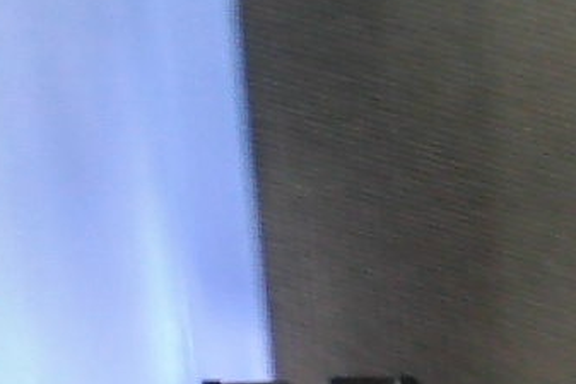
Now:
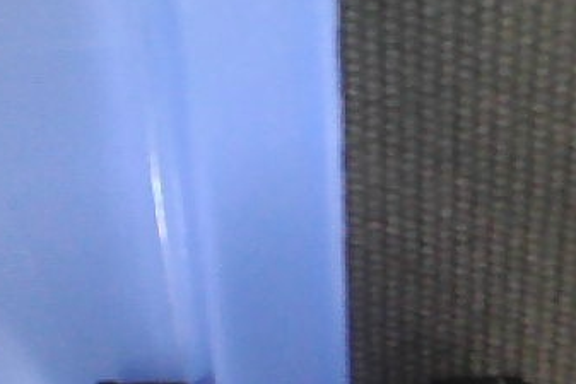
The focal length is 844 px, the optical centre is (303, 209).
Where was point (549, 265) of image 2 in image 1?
[403, 134]
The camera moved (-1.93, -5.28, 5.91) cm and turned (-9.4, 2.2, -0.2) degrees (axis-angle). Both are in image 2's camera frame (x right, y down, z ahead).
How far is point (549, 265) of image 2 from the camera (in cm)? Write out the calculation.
In image 1: (403, 134)
Lens distortion: small
Without the rotation = (403, 134) rotated by (9.4, -2.2, 0.2) degrees = (373, -8)
Parallax in y = -8 - 265 = -273 px
Pixels from centre = -8 - 209 = -217 px
Depth = (focal length · move down - pixels from centre · move ahead) / parallax = (844 · (-5.28) - (-217) · 5.91) / (-273) = (-4456.32 - (-1282.47)) / (-273) = -3173.85 / (-273) = 11.6 cm
